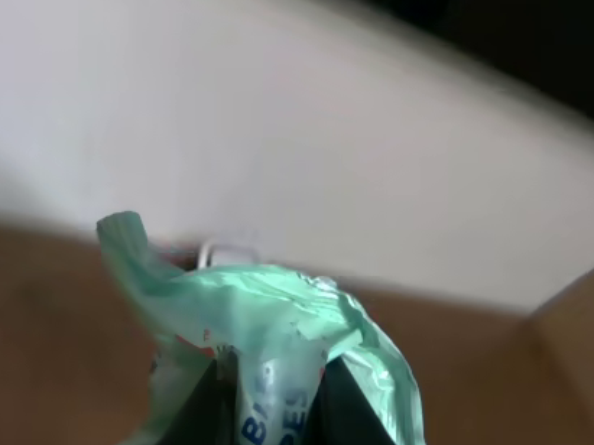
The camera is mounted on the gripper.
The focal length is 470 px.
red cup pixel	Red cup not found
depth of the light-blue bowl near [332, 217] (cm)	Not in the image
